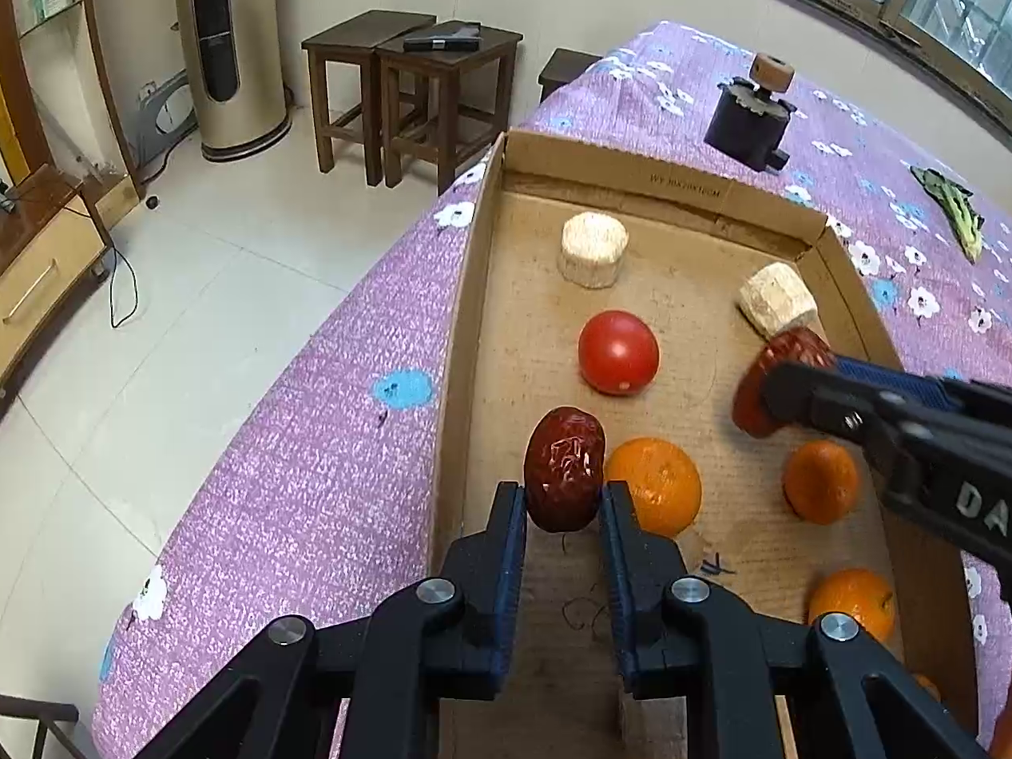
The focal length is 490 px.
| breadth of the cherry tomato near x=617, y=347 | 2.9 centimeters |
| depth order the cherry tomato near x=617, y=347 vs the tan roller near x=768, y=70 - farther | the tan roller |
